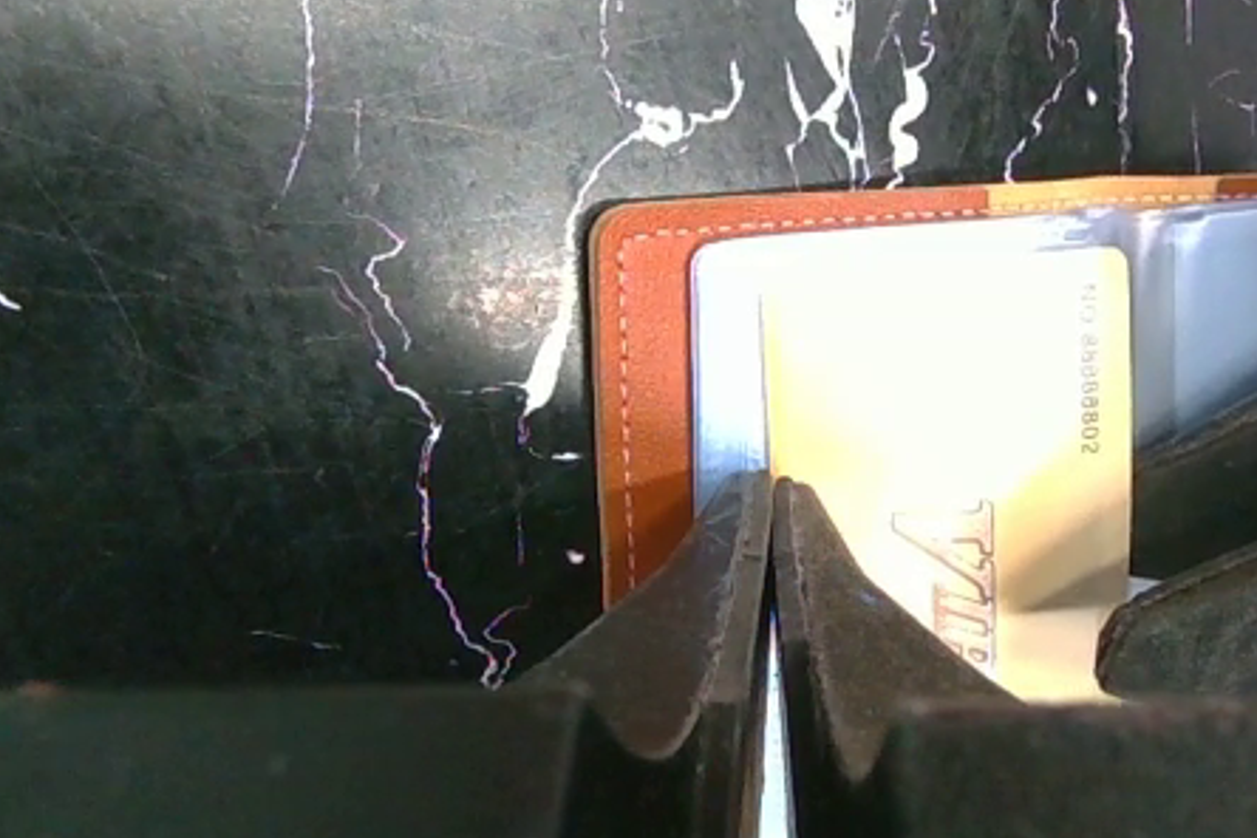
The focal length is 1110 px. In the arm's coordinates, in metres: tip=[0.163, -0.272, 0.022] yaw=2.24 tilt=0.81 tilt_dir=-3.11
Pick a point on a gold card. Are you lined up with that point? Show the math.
Gold card: at (952, 397)
Where the gripper would land if lowered straight down: (736, 487)
Gap right in the picture ≈ 0.027 m
Gap up in the picture ≈ 0.013 m
Picture right, in the arm's axes = (cos(yaw), sin(yaw)) = (cos(2.24), sin(2.24)) = (-0.620, 0.784)
Picture up, in the arm's axes = (-sin(yaw), cos(yaw)) = (-0.784, -0.620)
Move = gap right · picture right + gap up · picture up = 0.027 · (-0.620, 0.784) + 0.013 · (-0.784, -0.620) = (-0.027, 0.013) m
Target = tip + move = (0.163, -0.272) + (-0.027, 0.013) = (0.136, -0.259) m
Length of the move = √((-0.027)² + 0.013²) = 0.030 m
Lined up (within 0.02 m)? 0.030 ≥ 0.02, so no
